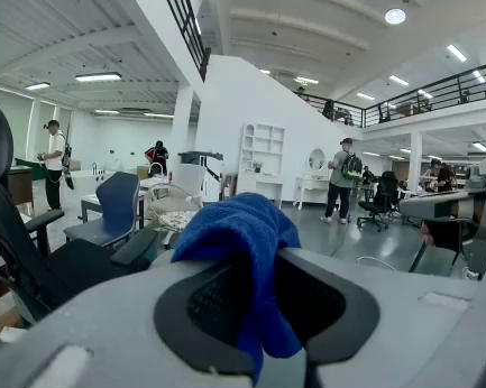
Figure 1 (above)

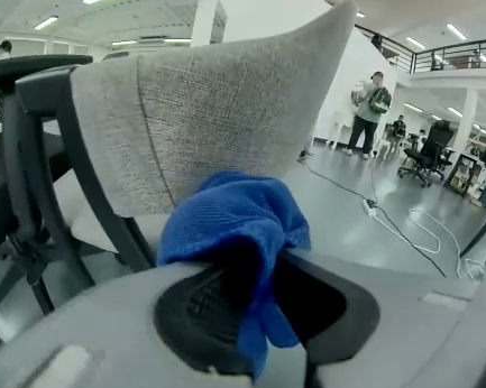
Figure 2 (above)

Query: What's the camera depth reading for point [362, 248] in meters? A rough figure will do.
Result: Seen from the camera, point [362, 248] lies at a depth of 0.8 meters.
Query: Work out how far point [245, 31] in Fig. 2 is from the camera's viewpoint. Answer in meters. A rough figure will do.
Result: Relative to the camera, point [245, 31] in Fig. 2 sits at a depth of 2.3 meters.
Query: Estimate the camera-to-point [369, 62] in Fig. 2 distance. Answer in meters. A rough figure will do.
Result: From where the picture was taken, point [369, 62] in Fig. 2 is about 2.3 meters away.
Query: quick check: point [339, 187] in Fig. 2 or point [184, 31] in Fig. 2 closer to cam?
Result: Depth-wise, of point [339, 187] in Fig. 2 and point [184, 31] in Fig. 2, the nearer is point [339, 187] in Fig. 2.
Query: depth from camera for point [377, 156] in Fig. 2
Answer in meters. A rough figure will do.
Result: Measured from the camera, point [377, 156] in Fig. 2 is 3.0 meters away.
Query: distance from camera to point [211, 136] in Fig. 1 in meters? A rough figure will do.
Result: In camera coordinates, point [211, 136] in Fig. 1 has a depth of 3.7 meters.
